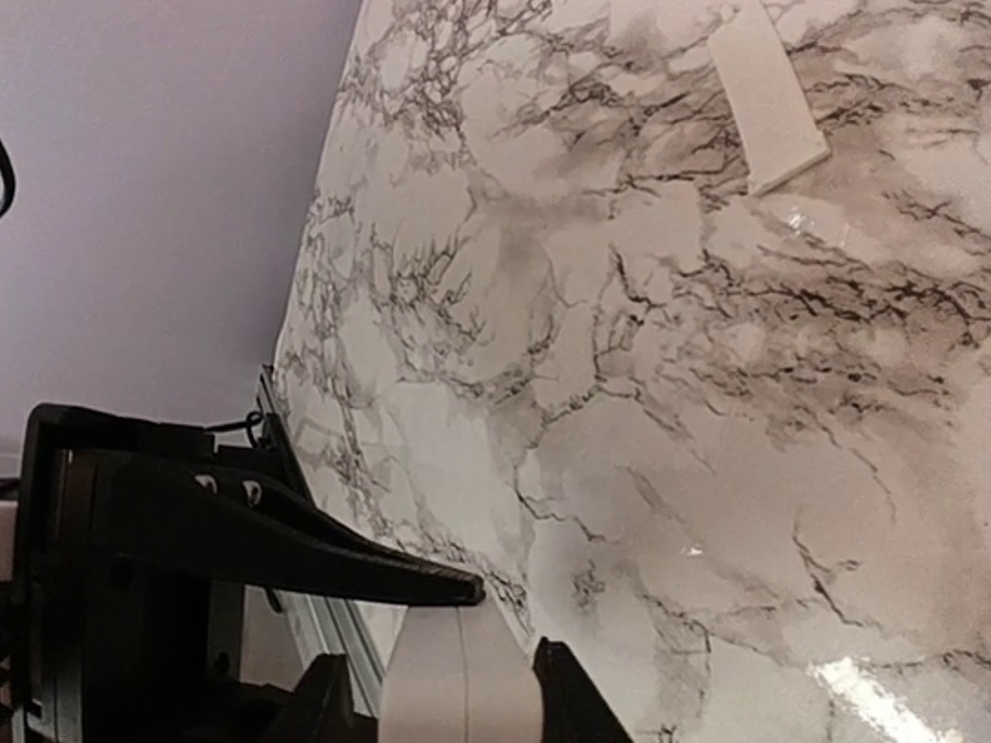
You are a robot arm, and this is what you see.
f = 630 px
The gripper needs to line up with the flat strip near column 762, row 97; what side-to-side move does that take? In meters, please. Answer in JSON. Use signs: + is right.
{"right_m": 0.093}
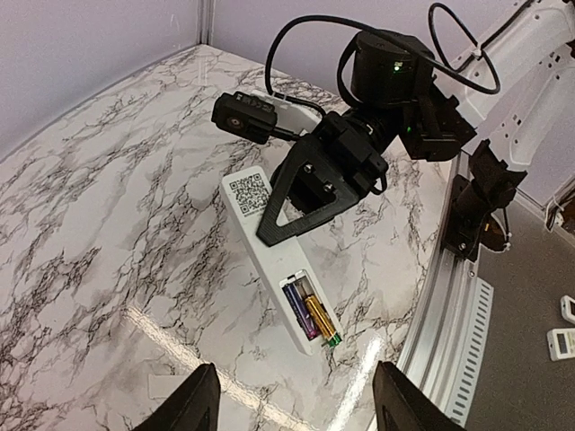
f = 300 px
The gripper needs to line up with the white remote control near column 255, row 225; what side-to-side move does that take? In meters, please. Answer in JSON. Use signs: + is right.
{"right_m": -0.029}
